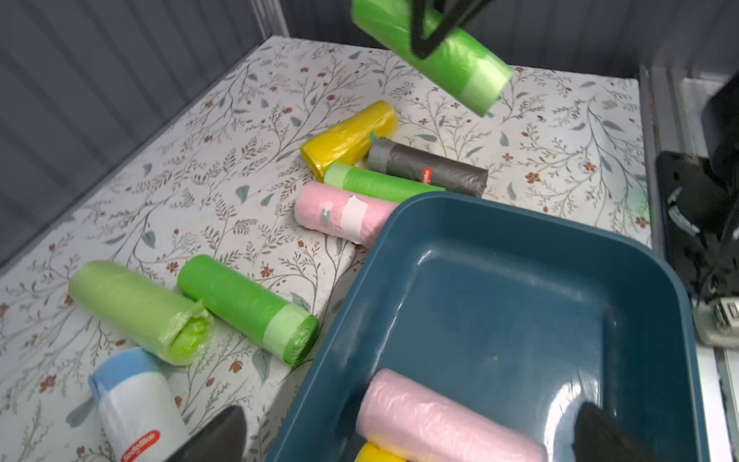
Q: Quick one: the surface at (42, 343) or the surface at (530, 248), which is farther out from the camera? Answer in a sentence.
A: Of the pair the surface at (530, 248) and the surface at (42, 343), the one farther out is the surface at (42, 343).
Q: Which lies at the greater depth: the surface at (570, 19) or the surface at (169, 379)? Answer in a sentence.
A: Of the surface at (570, 19) and the surface at (169, 379), the more distant from the viewpoint is the surface at (570, 19).
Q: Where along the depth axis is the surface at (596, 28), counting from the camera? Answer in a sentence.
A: The distance from the camera to the surface at (596, 28) is 19.7 in.
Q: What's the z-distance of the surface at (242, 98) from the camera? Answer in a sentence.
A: The surface at (242, 98) appears at a camera distance of 23.6 in.
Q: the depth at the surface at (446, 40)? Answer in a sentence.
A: In camera coordinates, the surface at (446, 40) has a depth of 10.7 in.
